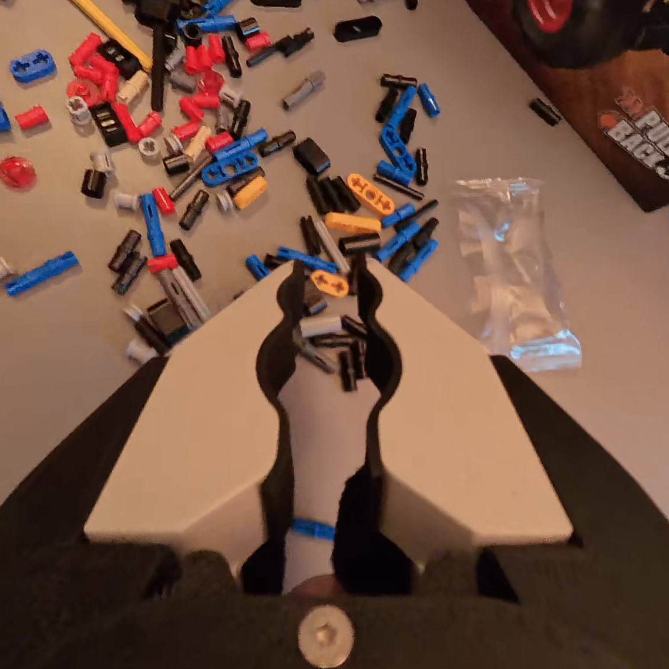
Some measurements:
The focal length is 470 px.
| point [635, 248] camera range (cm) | 23.4 |
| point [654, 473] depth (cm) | 21.9 |
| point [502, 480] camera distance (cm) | 7.2 |
